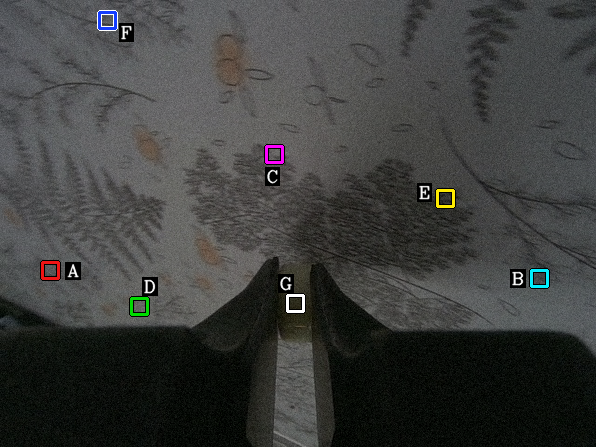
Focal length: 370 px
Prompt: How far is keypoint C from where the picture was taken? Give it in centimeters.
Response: 13.6 cm from the camera.

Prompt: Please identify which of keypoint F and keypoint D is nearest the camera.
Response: It's keypoint F.

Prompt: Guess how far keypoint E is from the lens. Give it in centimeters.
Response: Depth: 11.7 cm.

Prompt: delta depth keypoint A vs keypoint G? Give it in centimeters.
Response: 16.0 cm behind.

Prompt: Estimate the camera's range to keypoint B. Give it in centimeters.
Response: It's 11.8 cm away.

